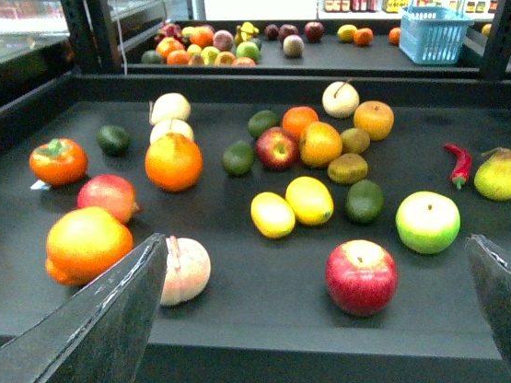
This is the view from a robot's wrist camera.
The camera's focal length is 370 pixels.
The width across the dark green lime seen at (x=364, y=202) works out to 6 centimeters.
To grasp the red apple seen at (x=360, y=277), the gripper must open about 8 centimeters.
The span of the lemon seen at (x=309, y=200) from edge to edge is 6 centimeters.
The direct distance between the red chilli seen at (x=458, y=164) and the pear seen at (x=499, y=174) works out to 9 centimeters.
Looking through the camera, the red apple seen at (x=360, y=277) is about 41 centimeters away.
